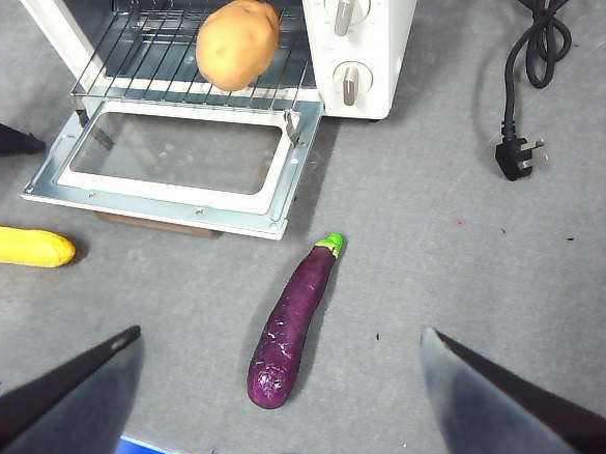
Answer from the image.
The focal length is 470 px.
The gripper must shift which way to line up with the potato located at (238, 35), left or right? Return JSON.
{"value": "left"}
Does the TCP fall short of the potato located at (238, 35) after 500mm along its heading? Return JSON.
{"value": false}
